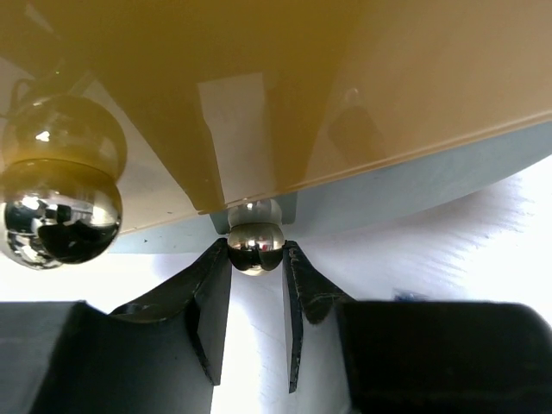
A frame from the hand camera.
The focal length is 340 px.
### What's the z-distance of the point at (212, 345) from the camera?
96 mm

### How far does the point at (291, 227) lie from the point of view of this shot?
146 mm

### What's the 3D distance the point at (291, 227) to the point at (90, 289)?
207 mm

### I want to know how far the point at (213, 62) is from the camera.
60 mm

### Need the closer of the point at (529, 136) and the point at (90, 289) to the camera.
The point at (529, 136)

